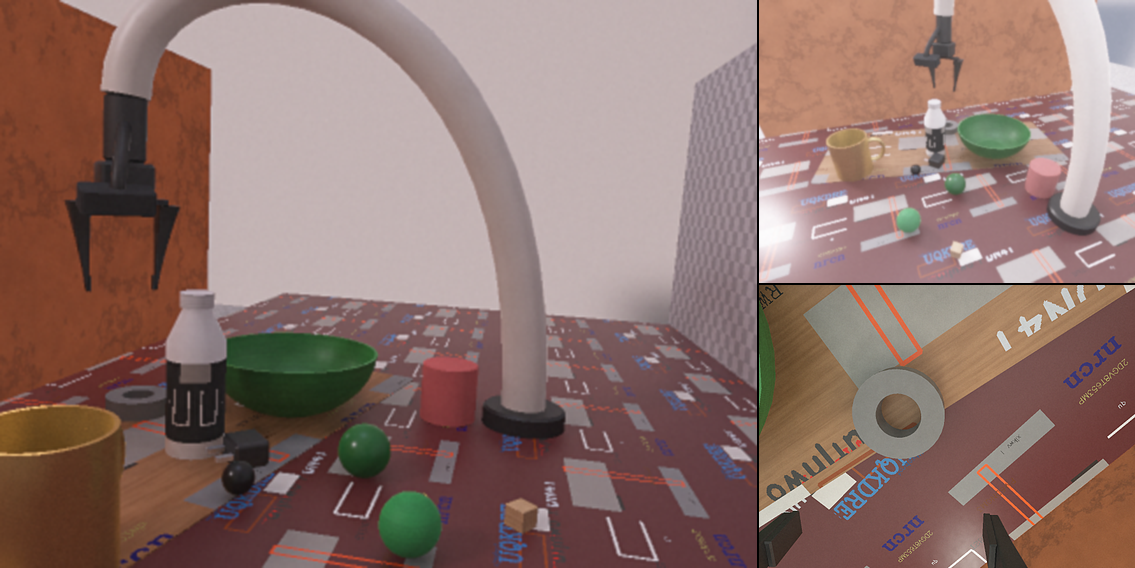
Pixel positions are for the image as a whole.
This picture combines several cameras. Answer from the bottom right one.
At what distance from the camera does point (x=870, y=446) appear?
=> About 8.1 inches
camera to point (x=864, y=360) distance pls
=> About 8.1 inches
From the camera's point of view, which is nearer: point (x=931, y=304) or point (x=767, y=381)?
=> Point (x=767, y=381)
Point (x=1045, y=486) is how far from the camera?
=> About 9.4 inches
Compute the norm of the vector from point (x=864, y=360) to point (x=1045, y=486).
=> About 6.9 inches
